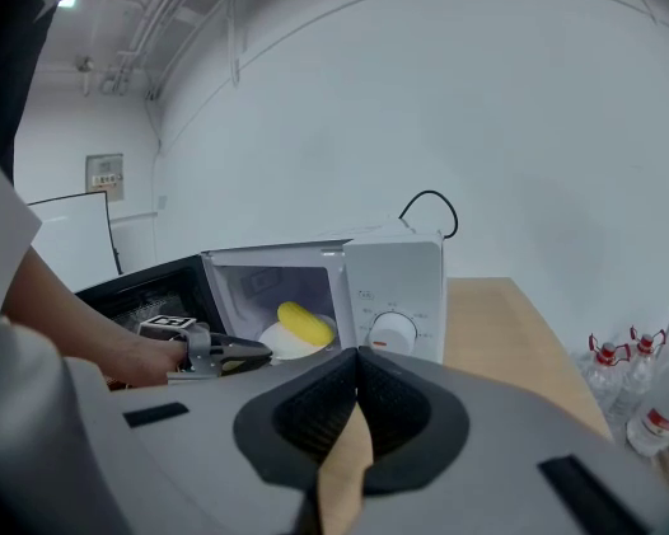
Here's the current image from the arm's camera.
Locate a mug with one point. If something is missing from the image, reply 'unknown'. unknown
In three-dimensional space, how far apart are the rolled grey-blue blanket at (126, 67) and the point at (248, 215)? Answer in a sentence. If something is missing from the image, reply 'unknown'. unknown
Camera distance of the round white plate? Answer in a sentence. If something is missing from the image, reply 'unknown'. The estimated depth of the round white plate from the camera is 0.350 m.
Locate the yellow corn cob and estimate the distance from the camera (m). If something is missing from the image, reply 'unknown'. (303, 322), 0.348 m
